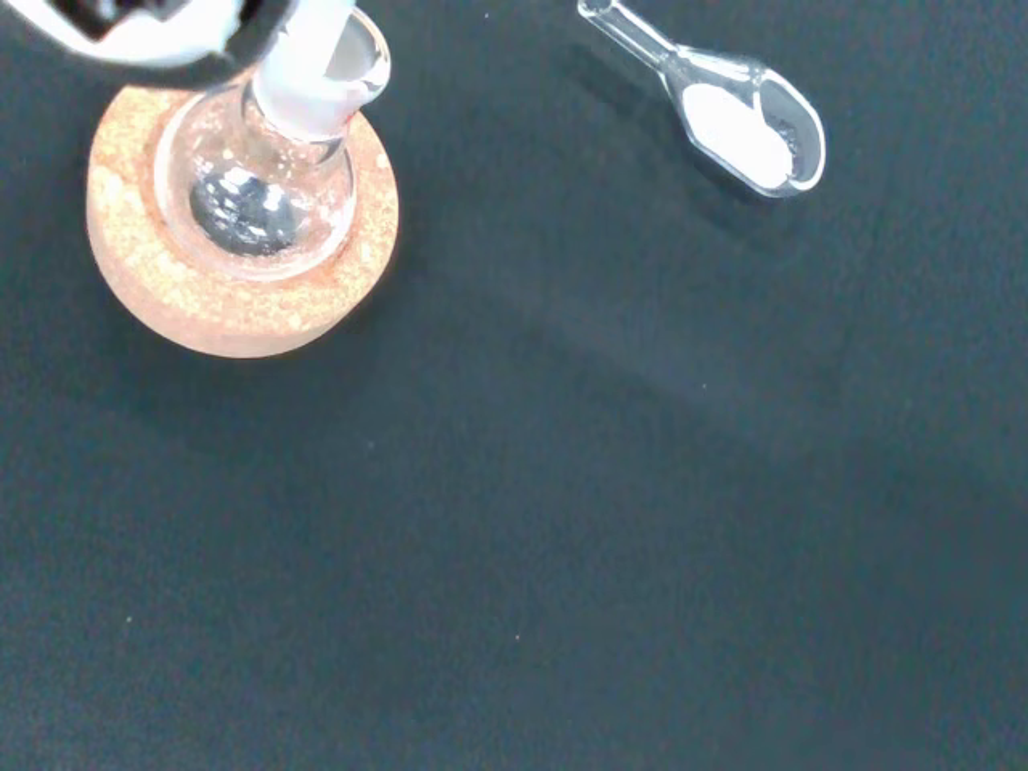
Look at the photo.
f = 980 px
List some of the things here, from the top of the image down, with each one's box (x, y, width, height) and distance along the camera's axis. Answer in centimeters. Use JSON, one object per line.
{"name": "clear glass scoop", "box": [578, 0, 248, 198], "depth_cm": 36.4}
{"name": "clear glass flask", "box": [154, 0, 236, 281], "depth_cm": 23.8}
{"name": "white powder", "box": [683, 84, 110, 106], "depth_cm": 36.1}
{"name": "cork ring stand", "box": [87, 88, 311, 270], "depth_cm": 24.5}

